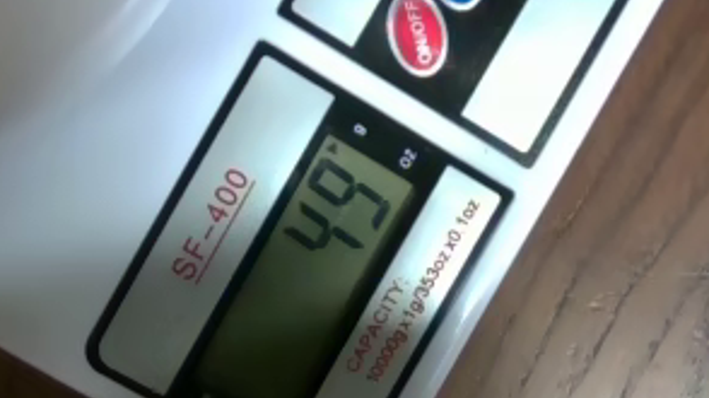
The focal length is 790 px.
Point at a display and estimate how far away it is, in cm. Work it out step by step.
Pixel: (290, 314)
Edge pixels: (253, 263), (354, 319)
Span in pixels = √((354 − 253)² + (319 − 263)²) = 115 px
Physical span ≈ 2.2 cm
Depth = focal length × physical span / span in pixels = 790 × 2.2 / 115 = 15.1 cm
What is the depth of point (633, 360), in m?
0.17
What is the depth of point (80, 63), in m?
0.13
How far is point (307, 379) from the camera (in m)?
0.15
